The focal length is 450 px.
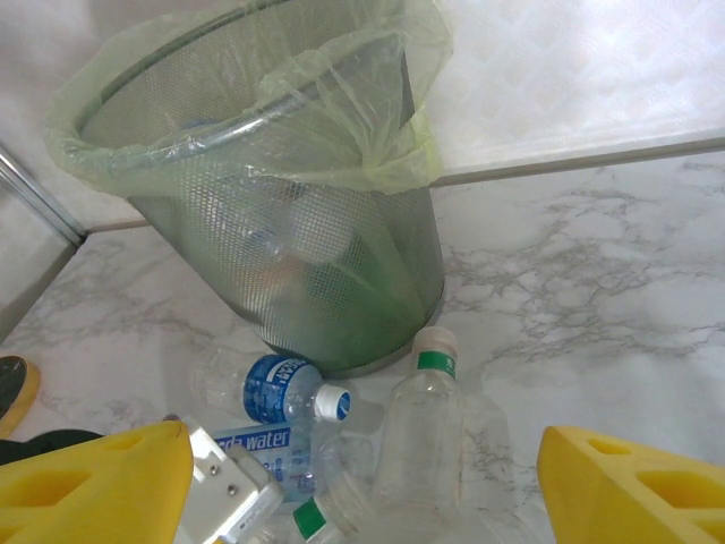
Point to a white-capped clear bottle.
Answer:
(421, 436)

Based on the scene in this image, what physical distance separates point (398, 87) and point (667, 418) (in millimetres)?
311

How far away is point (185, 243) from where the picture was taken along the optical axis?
328mm

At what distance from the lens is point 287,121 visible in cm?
23.5

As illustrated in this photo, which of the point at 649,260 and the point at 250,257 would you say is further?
the point at 649,260

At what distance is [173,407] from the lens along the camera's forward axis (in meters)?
0.489

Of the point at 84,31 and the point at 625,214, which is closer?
the point at 625,214

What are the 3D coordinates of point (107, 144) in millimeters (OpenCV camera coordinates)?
(-194, -100, 337)

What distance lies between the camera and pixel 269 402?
38.7cm

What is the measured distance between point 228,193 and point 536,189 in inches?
15.94

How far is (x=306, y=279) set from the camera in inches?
13.31

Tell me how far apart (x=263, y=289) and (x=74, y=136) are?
168 millimetres

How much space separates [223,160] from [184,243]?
11.1cm

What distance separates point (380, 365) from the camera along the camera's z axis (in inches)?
17.14

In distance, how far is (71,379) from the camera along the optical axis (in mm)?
574

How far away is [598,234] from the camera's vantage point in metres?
0.468

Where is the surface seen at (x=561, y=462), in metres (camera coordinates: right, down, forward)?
(0.038, 0.035, 0.084)

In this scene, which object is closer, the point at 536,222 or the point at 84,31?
the point at 536,222
